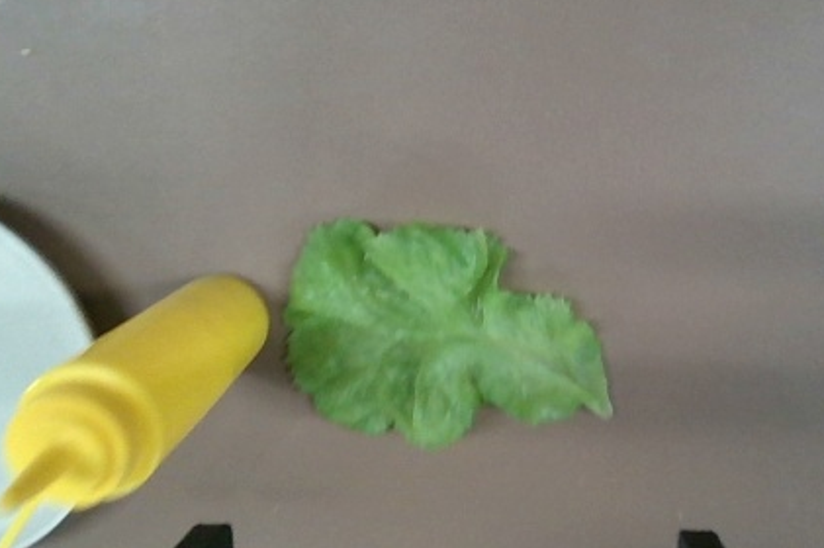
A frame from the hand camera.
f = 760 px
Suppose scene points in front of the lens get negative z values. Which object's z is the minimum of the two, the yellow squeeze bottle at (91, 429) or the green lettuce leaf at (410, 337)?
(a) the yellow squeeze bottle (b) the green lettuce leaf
(b) the green lettuce leaf
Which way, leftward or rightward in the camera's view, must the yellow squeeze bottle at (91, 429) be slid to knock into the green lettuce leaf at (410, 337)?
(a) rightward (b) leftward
(a) rightward
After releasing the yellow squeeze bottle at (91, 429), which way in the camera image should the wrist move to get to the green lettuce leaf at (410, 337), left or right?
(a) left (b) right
(b) right
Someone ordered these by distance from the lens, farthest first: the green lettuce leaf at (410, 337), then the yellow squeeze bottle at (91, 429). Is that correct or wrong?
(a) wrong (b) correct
(b) correct
